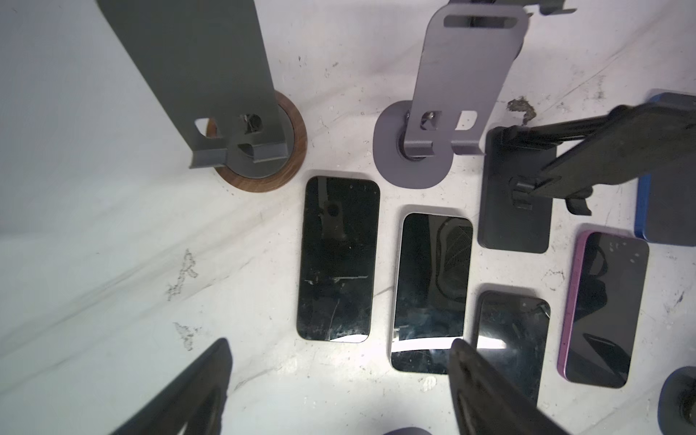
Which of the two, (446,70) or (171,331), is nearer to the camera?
(446,70)

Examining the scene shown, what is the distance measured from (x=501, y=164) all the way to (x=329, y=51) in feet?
0.660

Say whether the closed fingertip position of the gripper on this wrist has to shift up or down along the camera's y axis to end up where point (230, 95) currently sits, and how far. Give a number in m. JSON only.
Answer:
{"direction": "up", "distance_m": 0.116}

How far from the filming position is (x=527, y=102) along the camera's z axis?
255 mm

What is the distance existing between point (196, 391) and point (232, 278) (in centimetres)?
18.0

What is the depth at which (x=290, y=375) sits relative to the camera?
241 mm

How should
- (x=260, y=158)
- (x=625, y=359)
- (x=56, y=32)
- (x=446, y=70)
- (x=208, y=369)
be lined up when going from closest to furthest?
1. (x=208, y=369)
2. (x=446, y=70)
3. (x=260, y=158)
4. (x=56, y=32)
5. (x=625, y=359)

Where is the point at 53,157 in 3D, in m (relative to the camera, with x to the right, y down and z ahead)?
(-0.269, -0.049, 0.228)

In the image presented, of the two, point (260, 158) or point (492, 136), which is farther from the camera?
point (492, 136)

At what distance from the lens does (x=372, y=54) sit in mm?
245

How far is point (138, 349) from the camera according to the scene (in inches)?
9.15

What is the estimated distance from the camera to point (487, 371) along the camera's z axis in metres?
0.077

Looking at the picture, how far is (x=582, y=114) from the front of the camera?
259 mm

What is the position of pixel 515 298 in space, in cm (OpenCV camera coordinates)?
(17.4, 7.9, 24.5)

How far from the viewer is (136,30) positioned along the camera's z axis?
0.370 feet

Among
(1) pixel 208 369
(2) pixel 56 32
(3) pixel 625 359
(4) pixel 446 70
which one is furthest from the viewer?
(3) pixel 625 359

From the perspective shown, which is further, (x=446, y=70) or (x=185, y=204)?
(x=185, y=204)

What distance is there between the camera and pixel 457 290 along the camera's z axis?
245mm

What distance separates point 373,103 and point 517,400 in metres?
0.235

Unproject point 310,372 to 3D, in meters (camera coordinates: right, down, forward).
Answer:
(-0.031, 0.147, 0.242)

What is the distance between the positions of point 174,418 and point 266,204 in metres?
0.190

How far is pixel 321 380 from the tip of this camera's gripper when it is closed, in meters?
0.182

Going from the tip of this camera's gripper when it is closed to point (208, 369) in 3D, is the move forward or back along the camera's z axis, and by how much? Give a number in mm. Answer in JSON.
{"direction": "back", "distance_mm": 17}

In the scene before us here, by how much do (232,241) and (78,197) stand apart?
0.480 ft

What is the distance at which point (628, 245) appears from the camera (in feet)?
0.824

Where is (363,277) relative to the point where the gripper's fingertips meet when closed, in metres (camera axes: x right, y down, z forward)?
(0.022, 0.008, 0.147)
